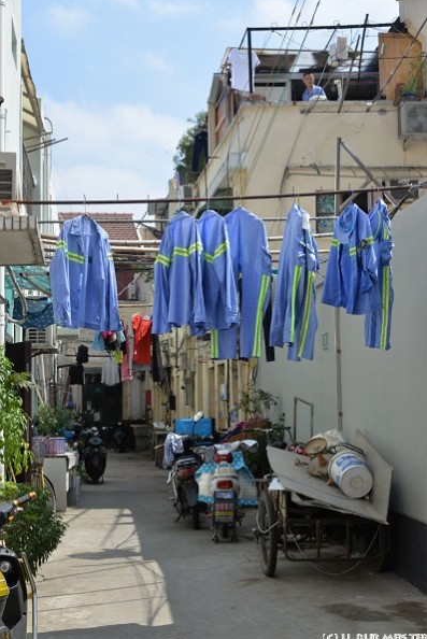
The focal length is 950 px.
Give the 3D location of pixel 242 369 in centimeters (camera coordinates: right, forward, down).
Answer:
(67, 2169, 115)

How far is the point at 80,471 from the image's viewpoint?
18425 millimetres

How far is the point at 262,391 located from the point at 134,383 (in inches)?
1058

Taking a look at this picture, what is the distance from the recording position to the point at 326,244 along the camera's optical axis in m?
20.2

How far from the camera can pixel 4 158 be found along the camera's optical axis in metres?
9.31

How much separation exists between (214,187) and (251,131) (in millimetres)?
2831

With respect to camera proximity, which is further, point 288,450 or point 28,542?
point 288,450

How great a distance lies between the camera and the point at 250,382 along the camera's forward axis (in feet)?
66.1

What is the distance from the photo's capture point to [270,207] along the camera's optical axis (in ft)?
67.6

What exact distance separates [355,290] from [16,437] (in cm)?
327

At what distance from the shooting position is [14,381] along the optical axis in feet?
28.6

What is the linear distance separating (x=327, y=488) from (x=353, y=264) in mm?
2534

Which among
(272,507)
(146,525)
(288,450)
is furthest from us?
(146,525)

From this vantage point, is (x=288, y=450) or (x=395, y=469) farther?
(x=288, y=450)

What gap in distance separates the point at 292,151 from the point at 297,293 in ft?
40.2

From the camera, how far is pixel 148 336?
20.9 metres

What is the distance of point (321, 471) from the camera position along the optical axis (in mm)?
9960

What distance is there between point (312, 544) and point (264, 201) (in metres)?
10.8

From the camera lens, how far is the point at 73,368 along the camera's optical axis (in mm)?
32693

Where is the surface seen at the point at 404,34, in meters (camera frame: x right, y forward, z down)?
(4.21, 20.84, -6.26)

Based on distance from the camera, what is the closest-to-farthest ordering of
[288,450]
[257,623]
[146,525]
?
[257,623], [288,450], [146,525]

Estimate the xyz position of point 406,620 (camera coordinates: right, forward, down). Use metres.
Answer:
(1.60, 7.87, 2.50)
